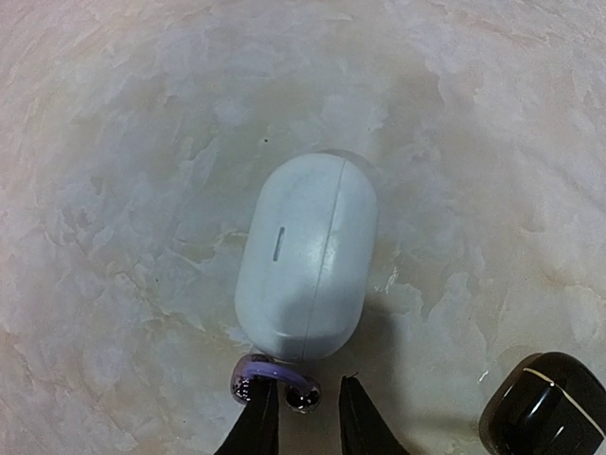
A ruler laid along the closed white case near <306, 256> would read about 6 cm.
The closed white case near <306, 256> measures 4 cm across.
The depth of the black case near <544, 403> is 7 cm.
